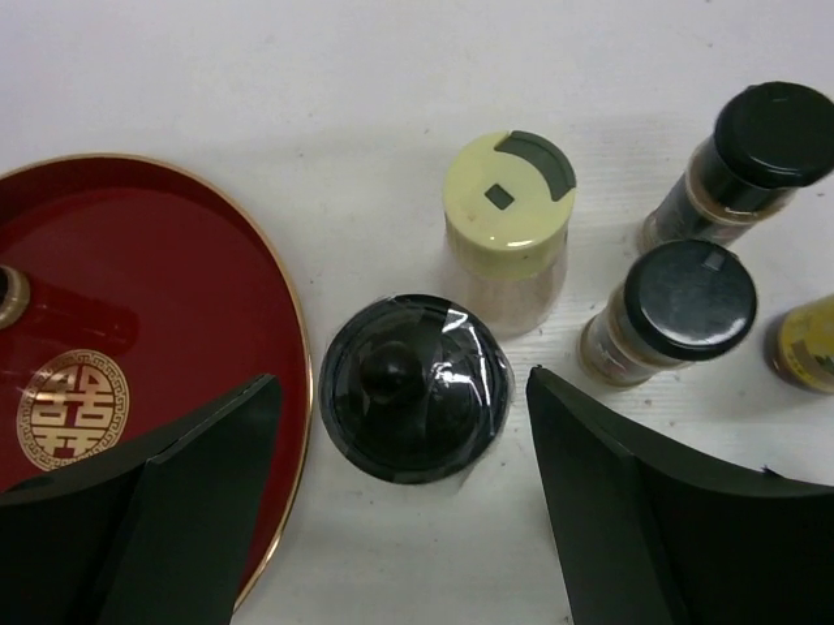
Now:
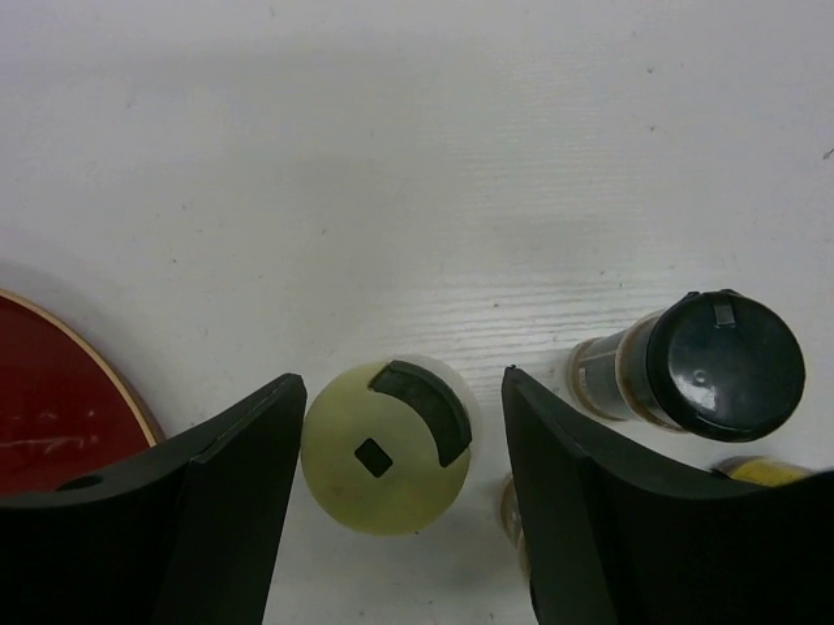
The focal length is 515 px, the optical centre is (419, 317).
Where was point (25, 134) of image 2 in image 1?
[189, 70]
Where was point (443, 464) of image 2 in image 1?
[554, 199]
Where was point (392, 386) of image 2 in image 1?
[513, 147]
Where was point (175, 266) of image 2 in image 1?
[304, 162]
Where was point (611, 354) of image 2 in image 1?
[680, 179]
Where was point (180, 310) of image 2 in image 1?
[307, 195]
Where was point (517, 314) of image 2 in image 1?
[593, 193]
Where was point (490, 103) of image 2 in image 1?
[566, 32]
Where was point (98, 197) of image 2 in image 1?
[243, 113]
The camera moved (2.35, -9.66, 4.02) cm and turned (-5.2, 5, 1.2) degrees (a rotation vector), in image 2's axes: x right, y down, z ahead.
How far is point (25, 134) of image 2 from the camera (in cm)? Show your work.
Same point in image 1: (189, 70)
Lens distortion: small
Corrected for the turn = (189, 70) rotated by (5.2, -5, -1.2) degrees = (113, 2)
Shift in y = 2 - 134 = -132 px
Pixels from centre = 2 - 317 = -315 px
Depth = (focal length × move down - pixels from centre × move ahead) / shift = (515 × (-9.66) - (-315) × 4.02) / (-132) = (-4974.9 - (-1266.3)) / (-132) = -3708.6 / (-132) = 28.1 cm
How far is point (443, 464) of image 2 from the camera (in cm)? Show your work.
Same point in image 1: (554, 199)
Lens distortion: small
Corrected for the turn = (554, 199) rotated by (5.2, -5, -1.2) degrees = (507, 149)
Shift in y = 149 - 464 = -315 px
Pixels from centre = 149 - 317 = -168 px
Depth = (focal length × move down - pixels from centre × move ahead) / shift = (515 × (-9.66) - (-168) × 4.02) / (-315) = (-4974.9 - (-675.36)) / (-315) = -4299.54 / (-315) = 13.6 cm
